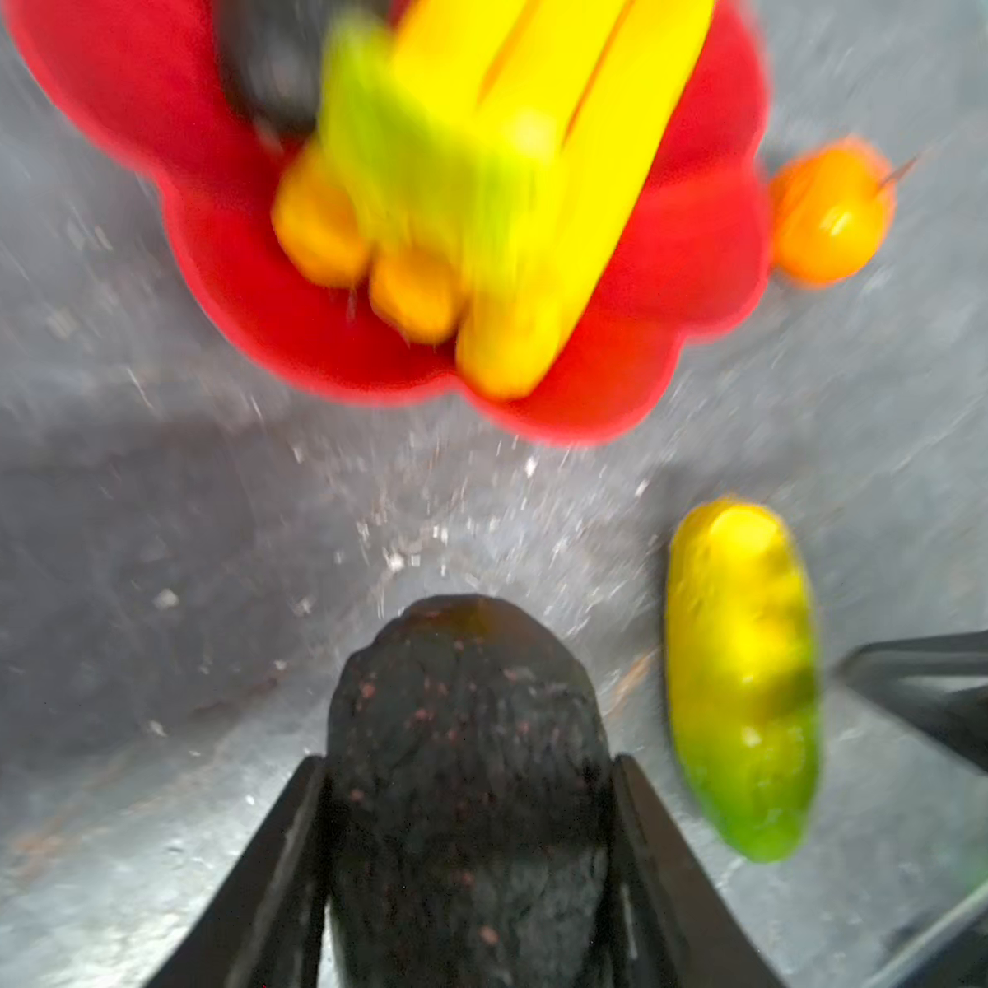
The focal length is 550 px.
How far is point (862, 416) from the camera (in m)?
0.30
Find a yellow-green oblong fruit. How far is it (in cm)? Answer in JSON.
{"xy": [738, 612], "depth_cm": 19.2}
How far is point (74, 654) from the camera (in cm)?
15.8
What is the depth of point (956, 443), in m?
0.32
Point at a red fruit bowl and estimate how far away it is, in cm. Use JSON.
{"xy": [118, 56], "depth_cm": 15.1}
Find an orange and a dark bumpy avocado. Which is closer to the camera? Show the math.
Orange: at (831, 193), depth ≈ 25.4 cm
Dark bumpy avocado: at (469, 752), depth ≈ 7.5 cm
Depths: 7.5 < 25.4
Closer to the camera: dark bumpy avocado
